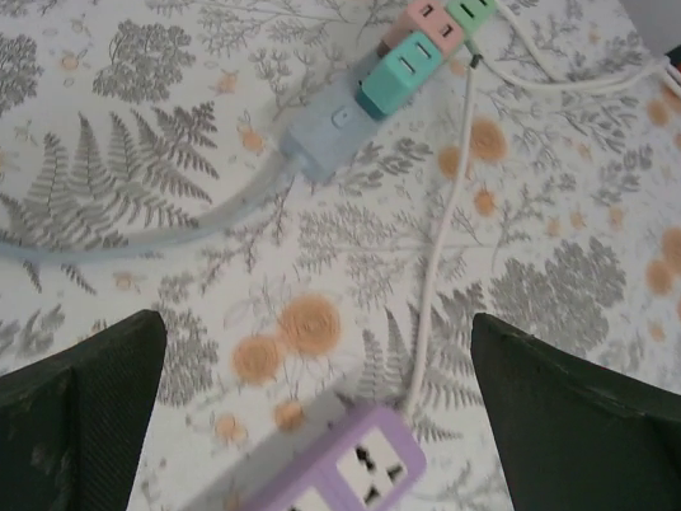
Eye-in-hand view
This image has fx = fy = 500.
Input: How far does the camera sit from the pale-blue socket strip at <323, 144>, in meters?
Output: 0.324
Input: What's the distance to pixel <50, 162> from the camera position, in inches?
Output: 11.1
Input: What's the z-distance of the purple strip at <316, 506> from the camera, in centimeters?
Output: 26.6
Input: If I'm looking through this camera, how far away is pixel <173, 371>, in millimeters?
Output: 282
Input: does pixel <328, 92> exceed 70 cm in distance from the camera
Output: No
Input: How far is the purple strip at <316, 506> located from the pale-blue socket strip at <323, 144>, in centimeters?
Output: 21.6
